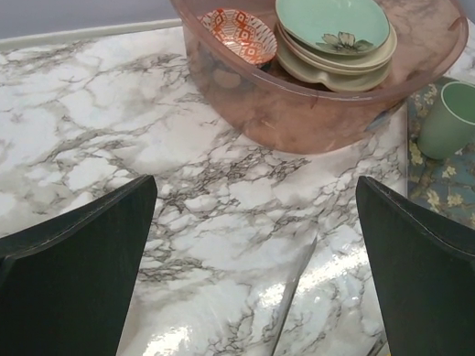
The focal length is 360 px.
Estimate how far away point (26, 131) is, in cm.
46.7
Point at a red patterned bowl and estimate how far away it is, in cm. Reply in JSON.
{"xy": [236, 28], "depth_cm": 56.4}
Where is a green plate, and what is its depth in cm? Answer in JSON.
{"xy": [329, 16], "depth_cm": 61.1}
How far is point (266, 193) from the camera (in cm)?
47.7
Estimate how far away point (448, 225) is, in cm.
9.2
